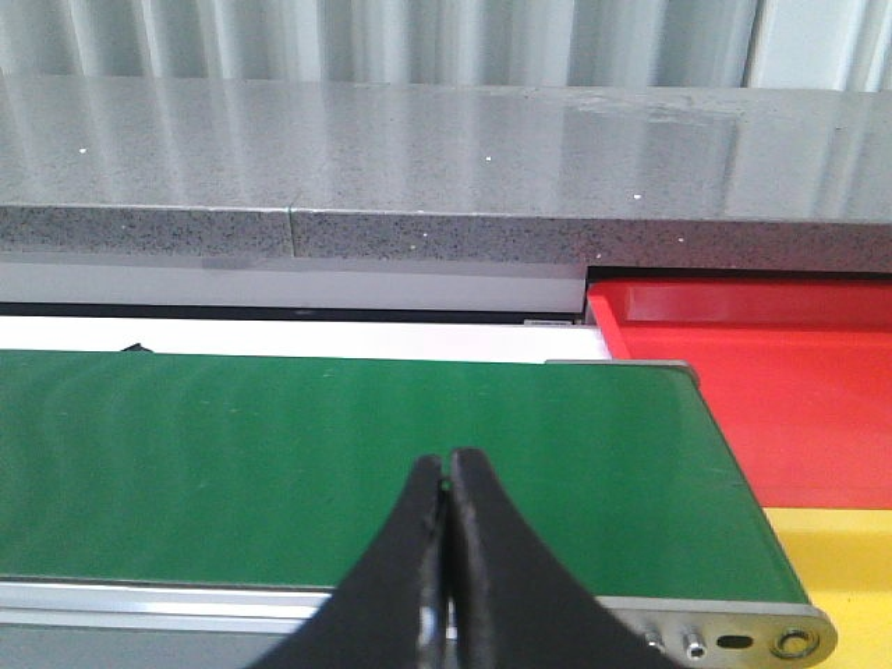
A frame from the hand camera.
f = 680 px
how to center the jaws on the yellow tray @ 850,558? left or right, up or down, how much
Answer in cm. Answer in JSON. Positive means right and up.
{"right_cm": 18.1, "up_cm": -14.1}
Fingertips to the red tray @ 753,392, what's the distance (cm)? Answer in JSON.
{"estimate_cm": 40.4}
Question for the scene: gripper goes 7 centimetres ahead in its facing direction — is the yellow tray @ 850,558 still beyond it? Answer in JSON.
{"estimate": true}
